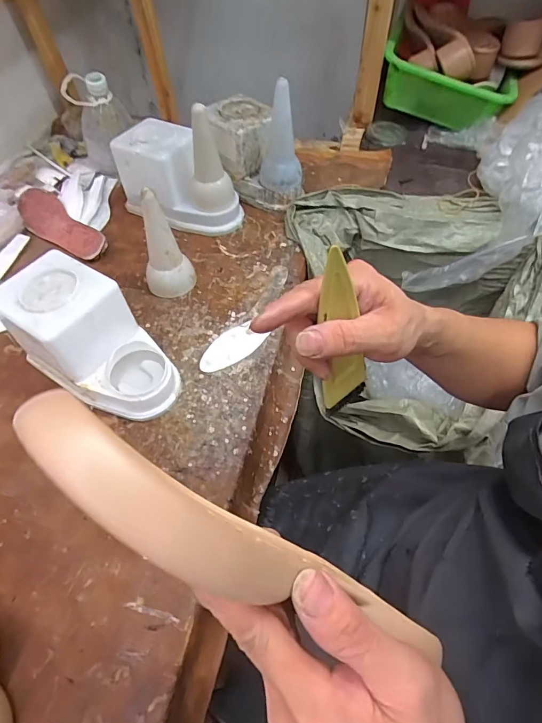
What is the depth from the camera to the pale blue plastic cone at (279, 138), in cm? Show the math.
Edge pixels: (281, 77), (281, 195)
True size parallel to the image plane ≈ 18.1 cm
Size in the image = 195 - 77 = 118 px
Focal length ≈ 410 px
Distance = focal length · true size / size in the image = 410 · 18.1 / 118 = 62.9 cm
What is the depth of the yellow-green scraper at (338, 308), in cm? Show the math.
Edge pixels: (332, 245), (342, 401)
True size parallel to the image plane ≈ 10.3 cm
Size in the image = √((342 - 332)² + (401 - 245)²) = 156 px
Distance = focal length · true size / size in the image = 410 · 10.3 / 156 = 27.1 cm
